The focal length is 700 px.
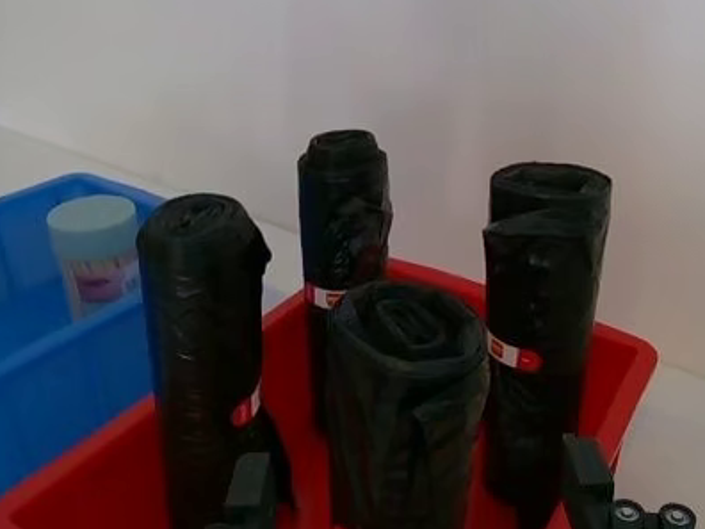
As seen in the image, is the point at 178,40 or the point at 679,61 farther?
the point at 178,40

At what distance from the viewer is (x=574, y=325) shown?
277 millimetres

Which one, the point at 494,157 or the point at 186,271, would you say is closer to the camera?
the point at 186,271

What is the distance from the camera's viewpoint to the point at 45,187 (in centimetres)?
48.6

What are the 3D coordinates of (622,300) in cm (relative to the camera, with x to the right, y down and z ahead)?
(17.1, 2.3, 43.3)

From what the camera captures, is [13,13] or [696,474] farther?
[13,13]

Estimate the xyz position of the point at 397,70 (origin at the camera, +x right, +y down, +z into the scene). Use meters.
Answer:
(0.031, -0.130, 0.464)

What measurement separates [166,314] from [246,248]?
0.03 m

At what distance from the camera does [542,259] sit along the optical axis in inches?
10.20

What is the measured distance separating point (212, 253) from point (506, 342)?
0.13 m

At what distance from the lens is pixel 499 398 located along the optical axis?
303mm

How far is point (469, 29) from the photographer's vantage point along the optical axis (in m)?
0.42

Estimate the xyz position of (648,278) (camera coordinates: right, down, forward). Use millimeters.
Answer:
(181, 9, 417)

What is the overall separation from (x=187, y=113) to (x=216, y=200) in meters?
0.39

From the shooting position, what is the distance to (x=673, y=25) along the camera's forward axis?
351 millimetres

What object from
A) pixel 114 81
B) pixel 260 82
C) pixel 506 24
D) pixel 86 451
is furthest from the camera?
pixel 114 81

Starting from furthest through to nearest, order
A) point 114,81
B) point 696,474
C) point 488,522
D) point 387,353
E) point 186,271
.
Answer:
point 114,81, point 696,474, point 488,522, point 186,271, point 387,353

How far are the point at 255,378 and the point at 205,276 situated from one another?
51mm

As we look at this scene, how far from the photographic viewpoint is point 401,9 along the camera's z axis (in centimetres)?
44.4

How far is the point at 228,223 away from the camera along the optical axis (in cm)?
23.3

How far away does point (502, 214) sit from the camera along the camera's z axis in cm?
26.6

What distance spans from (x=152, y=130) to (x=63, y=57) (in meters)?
0.12

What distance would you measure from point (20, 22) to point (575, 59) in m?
0.55
